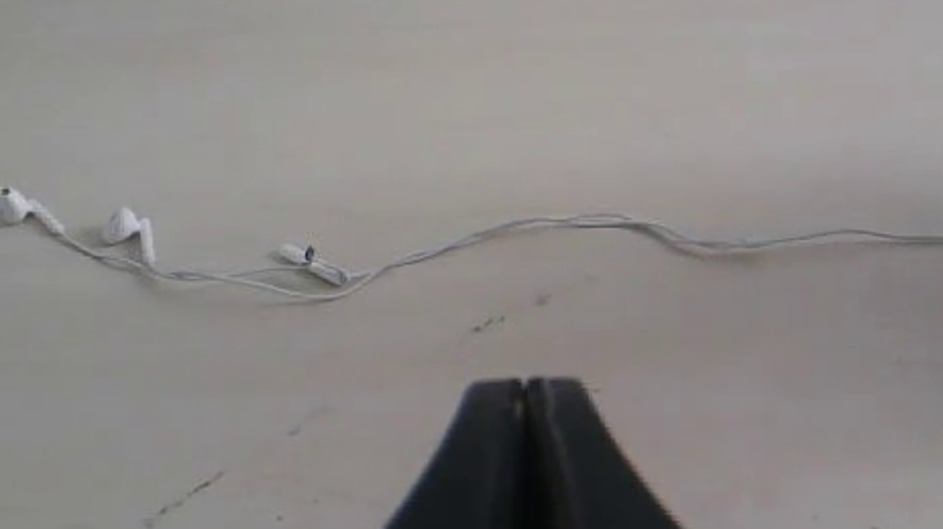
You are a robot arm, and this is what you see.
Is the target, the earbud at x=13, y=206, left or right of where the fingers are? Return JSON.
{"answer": "left"}
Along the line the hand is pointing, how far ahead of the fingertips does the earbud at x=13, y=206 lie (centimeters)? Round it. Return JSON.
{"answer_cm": 33}
